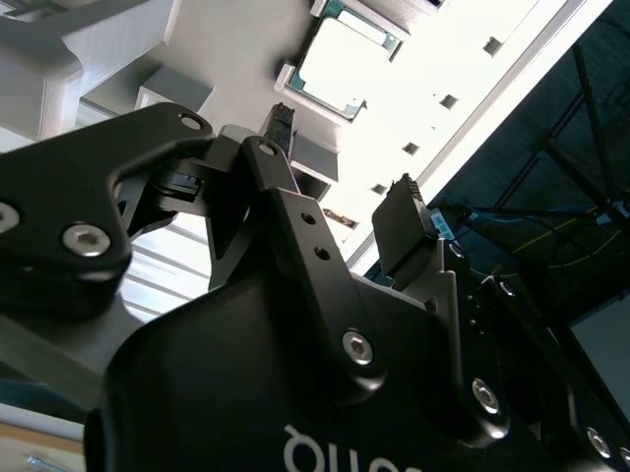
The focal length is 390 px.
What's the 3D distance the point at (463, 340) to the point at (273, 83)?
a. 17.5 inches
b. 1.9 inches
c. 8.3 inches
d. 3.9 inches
c.
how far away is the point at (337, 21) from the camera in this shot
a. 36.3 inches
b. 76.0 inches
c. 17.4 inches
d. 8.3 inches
d.
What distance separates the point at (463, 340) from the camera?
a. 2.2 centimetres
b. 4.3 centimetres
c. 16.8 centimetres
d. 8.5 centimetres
d.
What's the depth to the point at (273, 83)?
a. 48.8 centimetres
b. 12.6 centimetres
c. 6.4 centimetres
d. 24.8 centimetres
d.
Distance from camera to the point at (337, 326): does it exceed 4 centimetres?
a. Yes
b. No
a.
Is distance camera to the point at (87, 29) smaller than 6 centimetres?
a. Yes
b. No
b.
